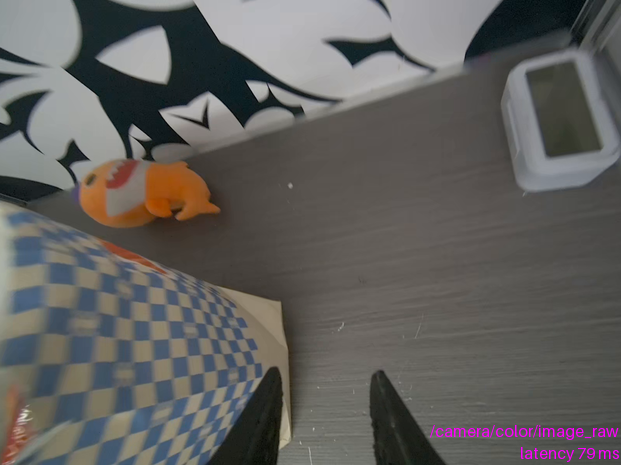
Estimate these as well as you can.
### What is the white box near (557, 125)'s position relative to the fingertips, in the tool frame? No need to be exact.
right by 0.24 meters, up by 0.06 meters and forward by 0.23 meters

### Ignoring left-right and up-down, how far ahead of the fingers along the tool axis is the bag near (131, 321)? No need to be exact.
about 0.05 meters

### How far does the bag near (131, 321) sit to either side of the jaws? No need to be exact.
left by 0.11 meters

